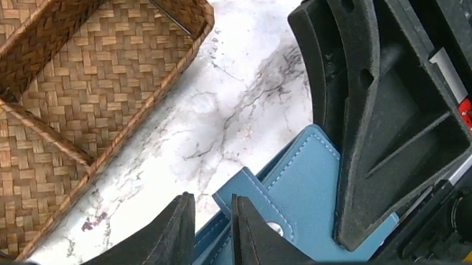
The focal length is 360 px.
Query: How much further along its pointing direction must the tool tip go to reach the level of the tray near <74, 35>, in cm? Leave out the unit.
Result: 20.6
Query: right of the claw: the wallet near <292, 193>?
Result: yes
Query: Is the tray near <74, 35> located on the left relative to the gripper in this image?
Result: yes
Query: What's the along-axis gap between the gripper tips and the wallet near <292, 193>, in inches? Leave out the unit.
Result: 0.5
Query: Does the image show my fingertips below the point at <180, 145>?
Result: yes
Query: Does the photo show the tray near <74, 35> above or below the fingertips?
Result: above
